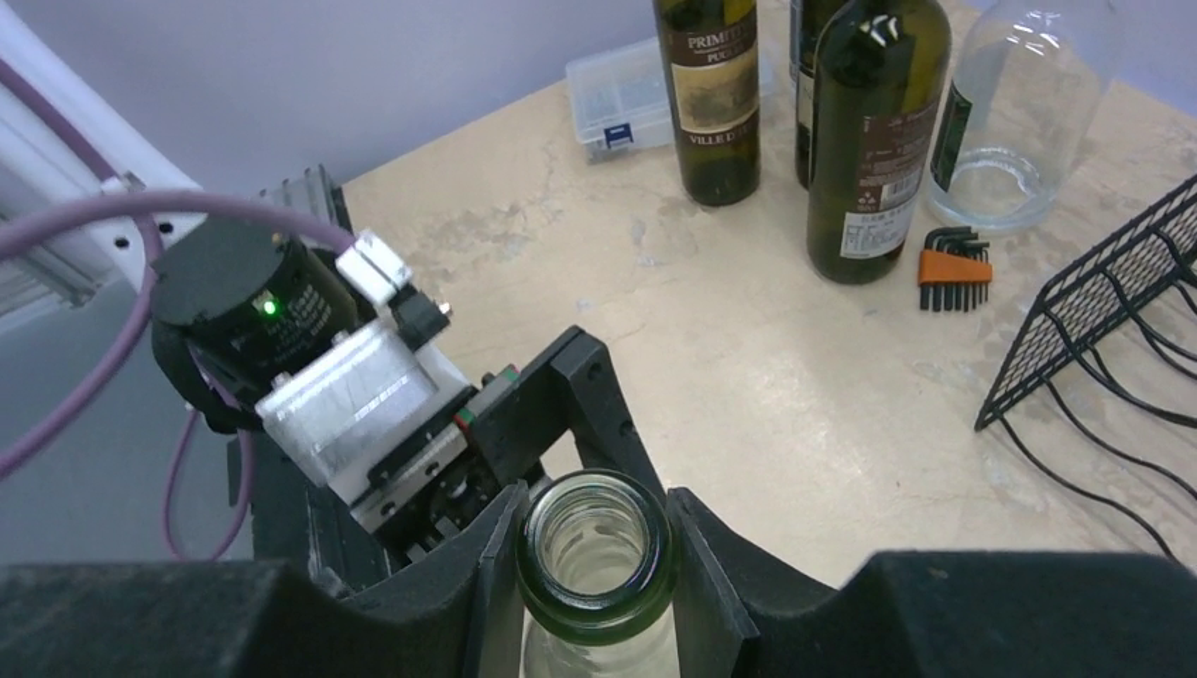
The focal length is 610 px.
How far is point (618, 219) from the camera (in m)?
0.589
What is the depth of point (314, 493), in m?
0.486
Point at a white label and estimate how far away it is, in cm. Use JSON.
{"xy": [874, 232], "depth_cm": 43.3}
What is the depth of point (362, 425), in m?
0.173
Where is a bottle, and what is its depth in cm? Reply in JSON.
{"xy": [882, 50], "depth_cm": 33.6}
